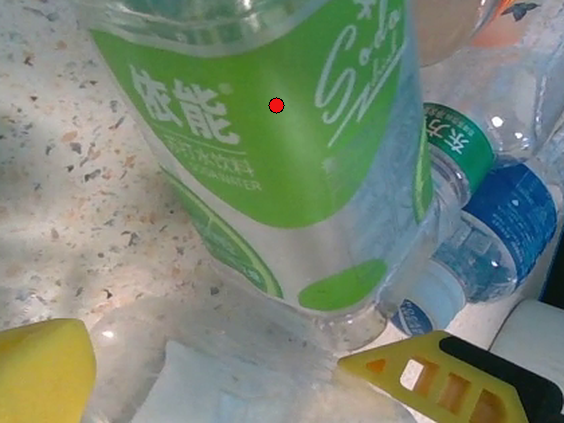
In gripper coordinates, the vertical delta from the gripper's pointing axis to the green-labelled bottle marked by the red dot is 1.6 in up.
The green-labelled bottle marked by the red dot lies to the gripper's left.
